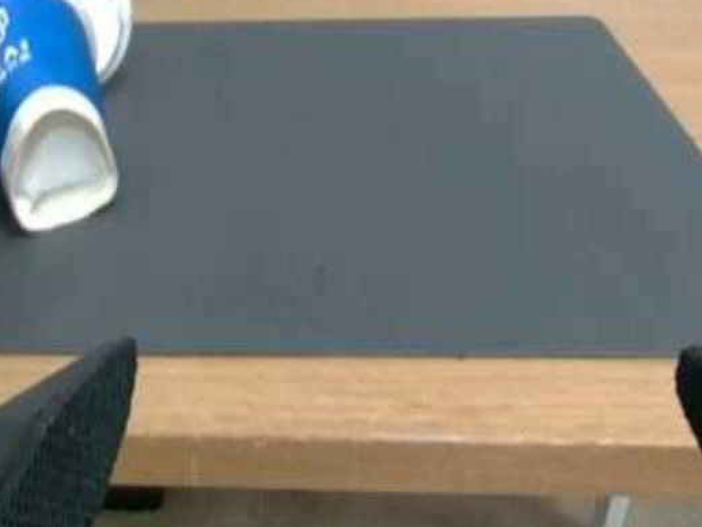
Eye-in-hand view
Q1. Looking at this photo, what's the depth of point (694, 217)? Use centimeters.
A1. 31.9 centimeters.

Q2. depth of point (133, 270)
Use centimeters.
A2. 31.1 centimeters.

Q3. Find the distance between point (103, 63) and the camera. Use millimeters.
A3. 467 millimeters.

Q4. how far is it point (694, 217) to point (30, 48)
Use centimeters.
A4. 33.9 centimeters.

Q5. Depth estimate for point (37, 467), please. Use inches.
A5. 3.1 inches.

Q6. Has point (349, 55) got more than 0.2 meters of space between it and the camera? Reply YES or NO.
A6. YES.

